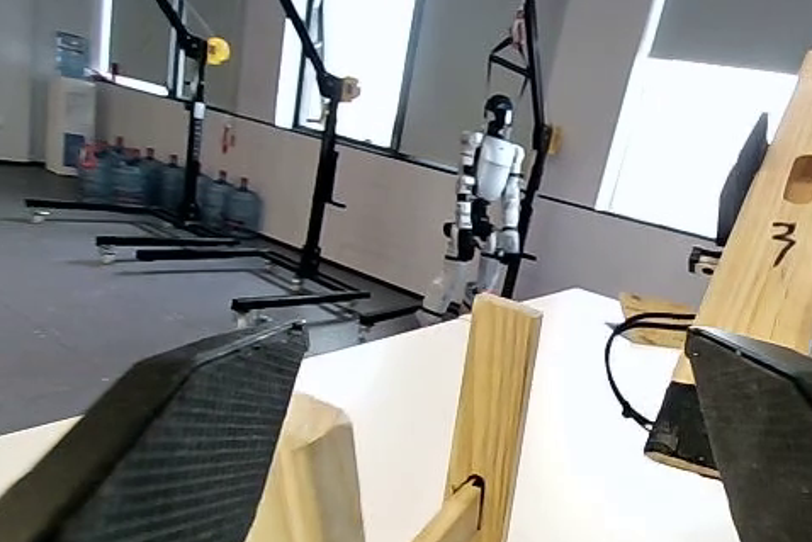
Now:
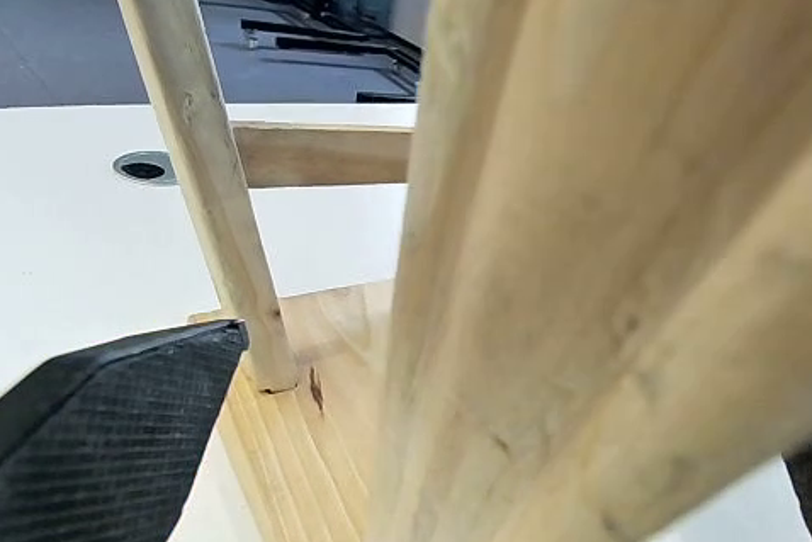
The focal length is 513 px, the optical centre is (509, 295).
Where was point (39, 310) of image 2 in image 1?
out of view
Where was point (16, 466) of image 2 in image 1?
on the gripper
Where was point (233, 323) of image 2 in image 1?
on the gripper
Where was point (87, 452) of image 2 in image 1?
on the gripper
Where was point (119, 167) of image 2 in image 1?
hidden
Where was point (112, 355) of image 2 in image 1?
on the gripper
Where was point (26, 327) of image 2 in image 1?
out of view
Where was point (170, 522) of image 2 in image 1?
on the gripper
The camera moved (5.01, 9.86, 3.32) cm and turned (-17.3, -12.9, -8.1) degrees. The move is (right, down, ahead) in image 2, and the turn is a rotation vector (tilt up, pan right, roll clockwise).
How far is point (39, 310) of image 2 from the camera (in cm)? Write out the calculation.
Same point in image 1: out of view, so can't triangulate
Depth ≈ 27.9 cm
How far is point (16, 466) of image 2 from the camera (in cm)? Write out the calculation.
Same point in image 1: it moves with the camera, so can't triangulate
Depth ≈ 5.2 cm
